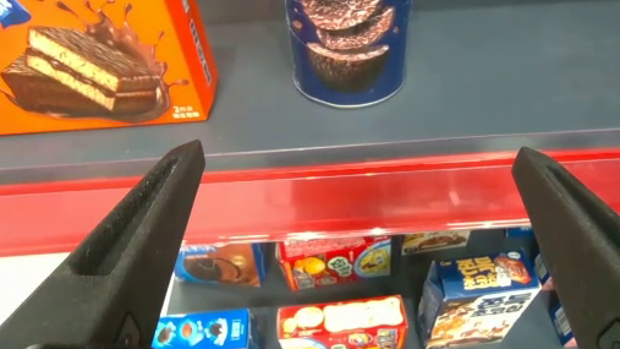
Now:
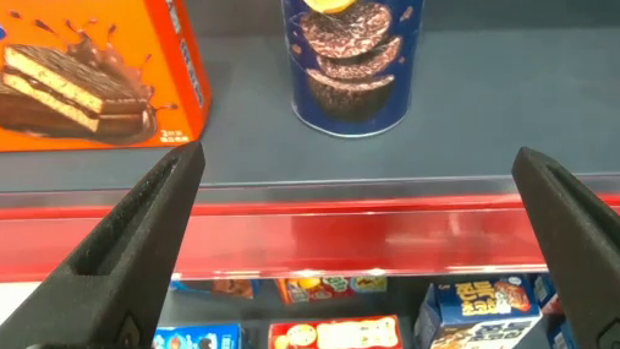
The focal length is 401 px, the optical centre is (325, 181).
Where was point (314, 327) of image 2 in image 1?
[321, 309]
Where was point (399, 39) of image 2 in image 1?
[392, 10]
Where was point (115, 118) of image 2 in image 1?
[130, 95]
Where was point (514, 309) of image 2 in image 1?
[514, 281]
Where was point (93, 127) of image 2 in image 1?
[109, 106]
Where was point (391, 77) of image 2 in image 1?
[386, 47]
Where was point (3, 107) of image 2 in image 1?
[26, 88]
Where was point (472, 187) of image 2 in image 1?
[465, 147]
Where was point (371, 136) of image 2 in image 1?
[370, 105]
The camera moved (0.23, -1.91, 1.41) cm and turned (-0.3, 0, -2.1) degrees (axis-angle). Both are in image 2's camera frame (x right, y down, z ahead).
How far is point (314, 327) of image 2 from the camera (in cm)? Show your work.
Match in image 1: (321, 309)
Lens distortion: small
Corrected for the turn = (321, 309) rotated by (0.3, 0, 2.1) degrees = (316, 306)
Parallax in y = 306 - 327 = -21 px
Pixels from centre = 306 - 181 = 125 px
Depth = (focal length · move down - pixels from centre · move ahead) / parallax = (401 · (-1.91) - 125 · 1.41) / (-21) = (-765.91 - 176.25) / (-21) = -942.16 / (-21) = 44.9 cm
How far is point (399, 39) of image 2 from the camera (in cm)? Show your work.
Match in image 1: (392, 10)
Lens distortion: small
Corrected for the turn = (392, 10) rotated by (0.3, 0, 2.1) degrees = (398, 10)
Parallax in y = 10 - 39 = -29 px
Pixels from centre = 10 - 181 = -171 px
Depth = (focal length · move down - pixels from centre · move ahead) / parallax = (401 · (-1.91) - (-171) · 1.41) / (-29) = (-765.91 - (-241.11)) / (-29) = -524.8 / (-29) = 18.1 cm
